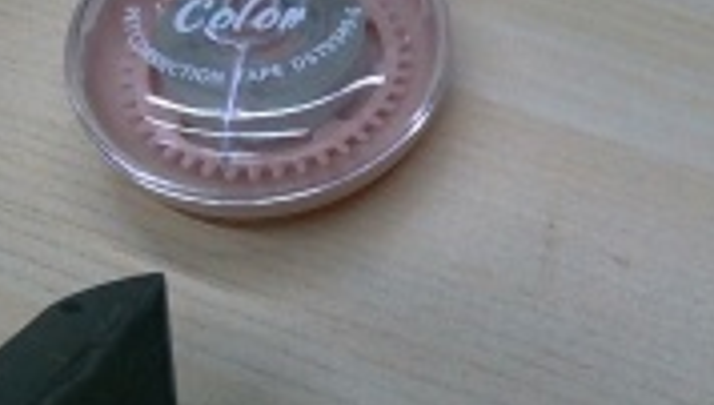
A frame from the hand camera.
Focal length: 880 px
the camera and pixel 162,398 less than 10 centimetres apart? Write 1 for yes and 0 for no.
1
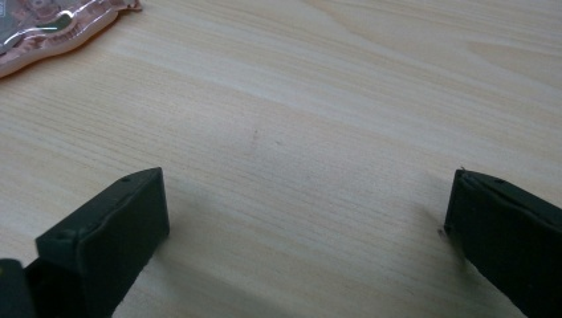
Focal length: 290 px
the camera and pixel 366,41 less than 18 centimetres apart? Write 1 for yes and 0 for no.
1
